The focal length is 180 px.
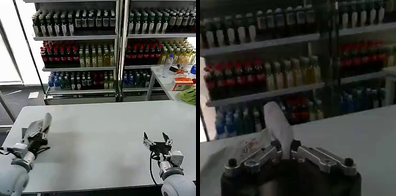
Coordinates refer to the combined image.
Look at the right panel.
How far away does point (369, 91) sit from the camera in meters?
1.52

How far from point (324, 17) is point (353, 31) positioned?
275 millimetres

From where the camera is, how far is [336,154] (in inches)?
16.57

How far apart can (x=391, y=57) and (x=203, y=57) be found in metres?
1.55

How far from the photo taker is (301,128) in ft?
1.82

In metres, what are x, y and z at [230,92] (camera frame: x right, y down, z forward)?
(-0.491, -0.037, 1.229)

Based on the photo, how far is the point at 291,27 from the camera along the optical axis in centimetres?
127.5

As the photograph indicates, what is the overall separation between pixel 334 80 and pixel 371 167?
3.189 feet

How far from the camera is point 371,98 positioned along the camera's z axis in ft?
5.05

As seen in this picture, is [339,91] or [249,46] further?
[339,91]

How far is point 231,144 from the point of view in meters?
0.49

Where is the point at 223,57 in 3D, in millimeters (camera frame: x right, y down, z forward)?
(-646, -348, 1449)

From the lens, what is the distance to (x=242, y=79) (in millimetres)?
1213

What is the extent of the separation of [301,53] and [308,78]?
1.335 ft

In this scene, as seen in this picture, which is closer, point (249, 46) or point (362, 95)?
point (249, 46)

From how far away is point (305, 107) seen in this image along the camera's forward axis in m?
1.38

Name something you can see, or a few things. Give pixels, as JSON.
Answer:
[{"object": "shirt", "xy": [277, 123]}]

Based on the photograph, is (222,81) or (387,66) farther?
(387,66)
